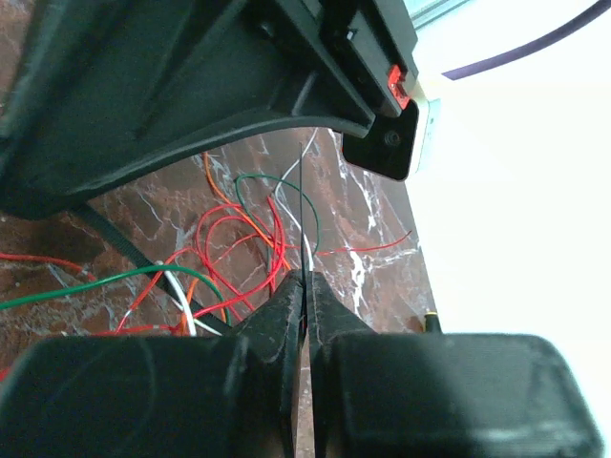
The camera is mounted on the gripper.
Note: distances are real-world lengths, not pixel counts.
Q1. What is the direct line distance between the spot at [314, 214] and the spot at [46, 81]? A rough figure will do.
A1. 285 millimeters

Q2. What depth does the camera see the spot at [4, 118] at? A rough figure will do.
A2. 83 millimeters

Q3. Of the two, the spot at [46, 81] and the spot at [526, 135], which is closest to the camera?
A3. the spot at [46, 81]

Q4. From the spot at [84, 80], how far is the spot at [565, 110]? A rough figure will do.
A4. 611 millimeters

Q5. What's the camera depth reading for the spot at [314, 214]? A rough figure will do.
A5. 356 millimeters

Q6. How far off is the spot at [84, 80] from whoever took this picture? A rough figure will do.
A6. 81 millimeters

